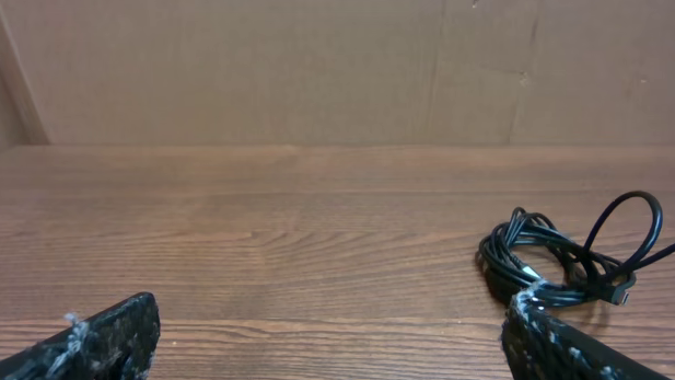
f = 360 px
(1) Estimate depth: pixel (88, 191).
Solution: Maybe 48.7cm.
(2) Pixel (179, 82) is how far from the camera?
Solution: It's 56.8cm away.
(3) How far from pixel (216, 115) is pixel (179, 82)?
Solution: Just about 7.4cm.
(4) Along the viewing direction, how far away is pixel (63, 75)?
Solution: About 56.1cm.
